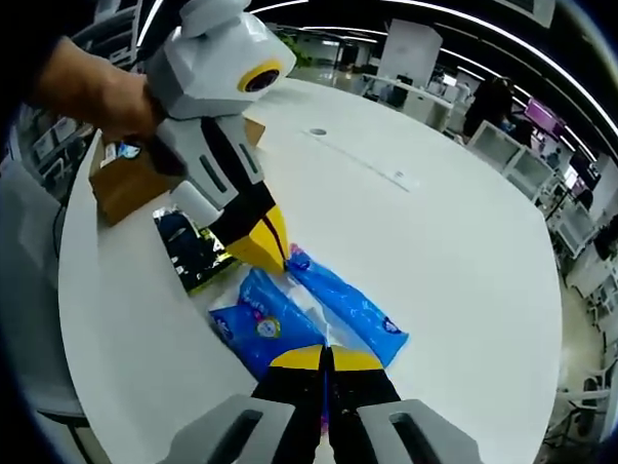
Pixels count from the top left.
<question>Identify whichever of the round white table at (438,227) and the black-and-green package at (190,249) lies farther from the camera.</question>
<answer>round white table</answer>
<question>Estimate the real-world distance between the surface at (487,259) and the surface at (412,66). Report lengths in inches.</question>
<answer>222.9</answer>
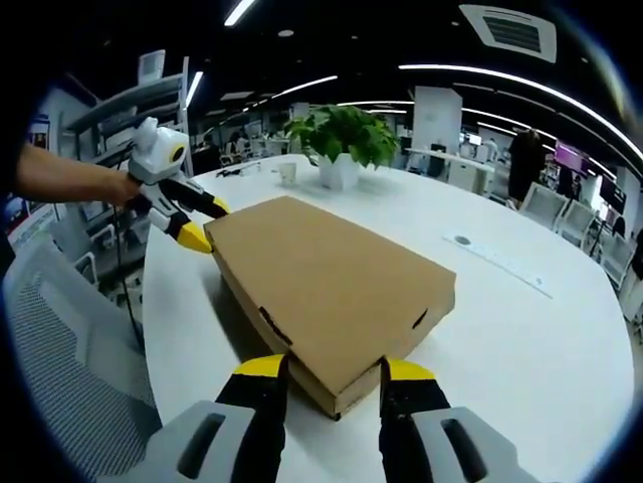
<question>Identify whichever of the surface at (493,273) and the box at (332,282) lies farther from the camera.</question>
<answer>surface at (493,273)</answer>
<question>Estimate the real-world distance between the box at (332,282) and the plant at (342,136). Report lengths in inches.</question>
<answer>21.7</answer>
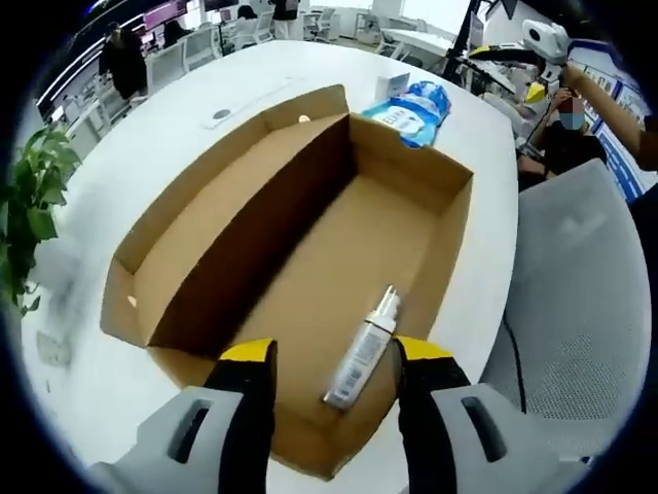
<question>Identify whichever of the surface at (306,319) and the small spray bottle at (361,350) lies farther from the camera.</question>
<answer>surface at (306,319)</answer>
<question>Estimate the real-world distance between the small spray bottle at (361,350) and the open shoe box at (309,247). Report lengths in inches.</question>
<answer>4.6</answer>
